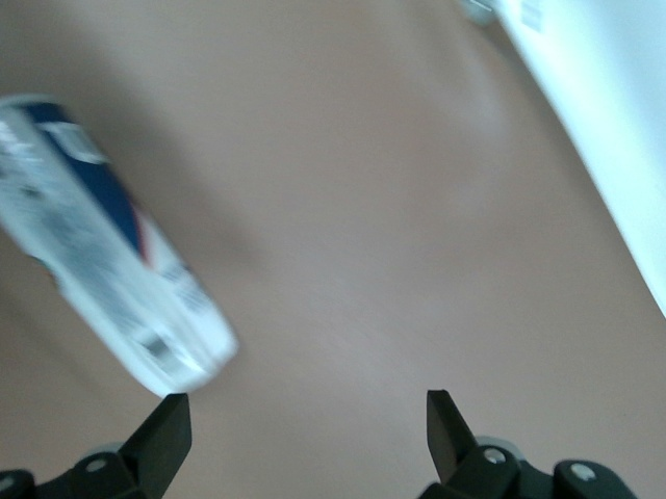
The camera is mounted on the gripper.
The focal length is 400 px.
wrist-cam TCP alignment to the can at (113, 260): 135mm to the left, 42mm up
jaw tips to the can at (113, 260) forward along the gripper's pointing direction: 108mm
